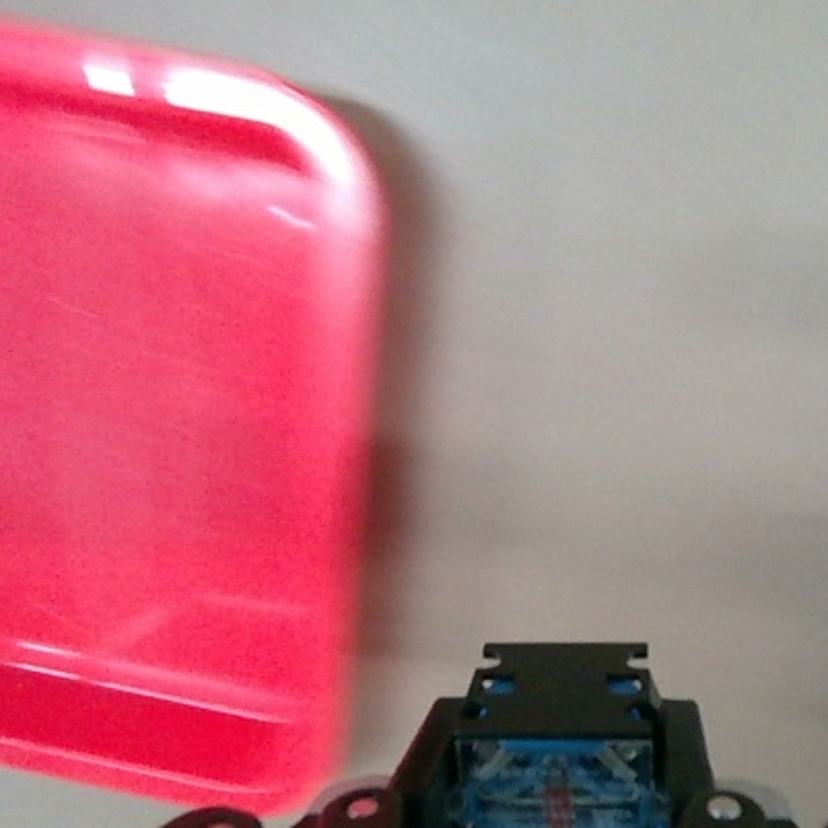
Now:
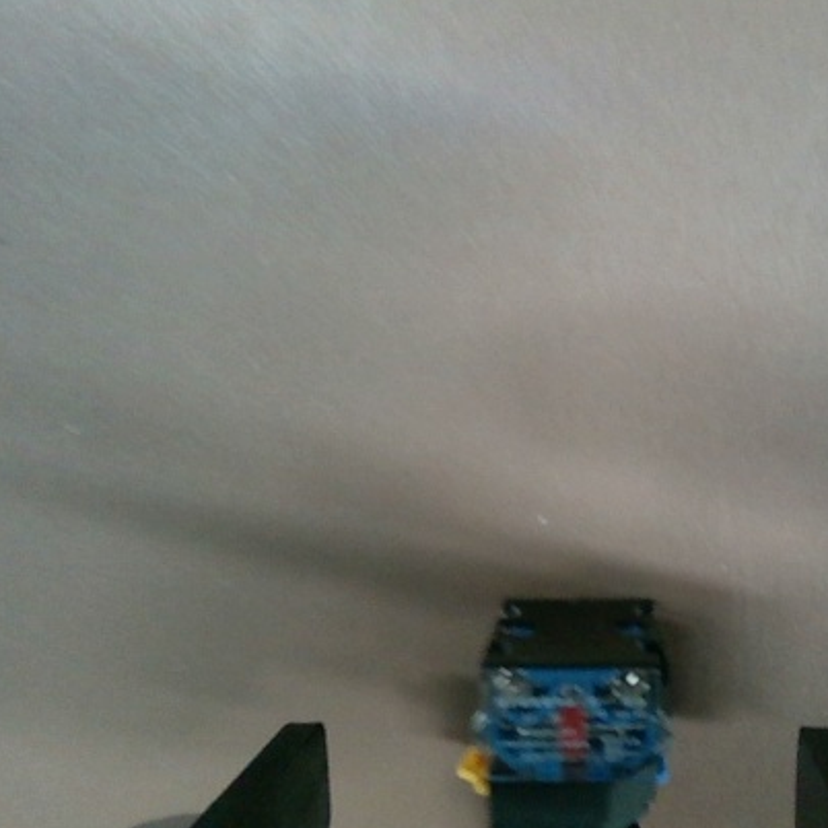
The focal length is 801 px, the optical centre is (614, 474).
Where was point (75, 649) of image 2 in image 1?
[712, 765]
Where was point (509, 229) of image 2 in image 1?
out of view
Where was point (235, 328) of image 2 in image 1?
[814, 592]
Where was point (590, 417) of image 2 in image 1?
out of view
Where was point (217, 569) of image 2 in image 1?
[796, 715]
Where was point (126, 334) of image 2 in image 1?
[754, 602]
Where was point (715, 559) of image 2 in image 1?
out of view
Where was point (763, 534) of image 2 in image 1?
out of view
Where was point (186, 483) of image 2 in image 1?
[782, 672]
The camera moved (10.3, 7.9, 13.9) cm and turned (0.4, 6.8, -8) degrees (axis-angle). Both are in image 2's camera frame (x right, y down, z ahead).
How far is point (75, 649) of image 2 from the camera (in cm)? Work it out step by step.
Match in image 1: (712, 765)
Lens distortion: small
Without the rotation = (712, 765) rotated by (-0.4, -6.8, 8) degrees = (575, 774)
Disparity in x = 575 − 75 = 500 px
Pixels from centre = 575 − 614 = -39 px
Depth = (focal length × move right − pixels from centre × move ahead) ÷ disparity = (801 × 10.3 − (-39) × 13.9) ÷ 500 = (8250.3 − (-542.1)) ÷ 500 = 8792.4 ÷ 500 = 17.6 cm
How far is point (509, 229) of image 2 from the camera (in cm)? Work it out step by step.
Match in image 1: out of view, so can't triangulate
Depth ≈ 14.6 cm
